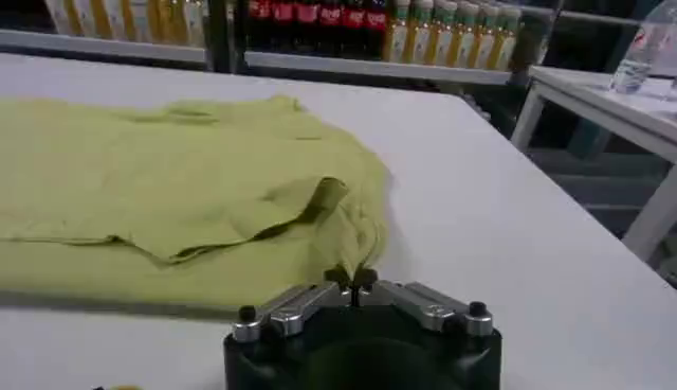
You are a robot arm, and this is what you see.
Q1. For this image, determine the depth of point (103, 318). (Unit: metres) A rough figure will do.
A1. 0.19

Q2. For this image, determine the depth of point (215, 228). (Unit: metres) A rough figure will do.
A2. 0.26

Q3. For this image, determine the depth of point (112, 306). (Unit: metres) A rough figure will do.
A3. 0.20

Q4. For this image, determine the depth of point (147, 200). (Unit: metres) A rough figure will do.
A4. 0.28

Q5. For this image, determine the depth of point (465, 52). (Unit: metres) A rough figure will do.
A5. 1.14

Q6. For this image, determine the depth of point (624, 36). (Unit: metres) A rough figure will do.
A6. 1.88

